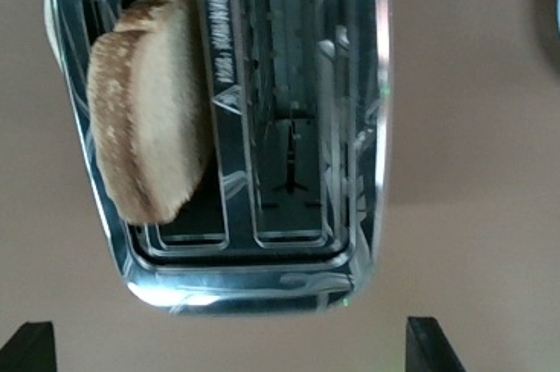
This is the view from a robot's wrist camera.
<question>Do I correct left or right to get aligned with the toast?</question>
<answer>left</answer>
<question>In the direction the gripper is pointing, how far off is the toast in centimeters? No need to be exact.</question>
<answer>10 cm</answer>
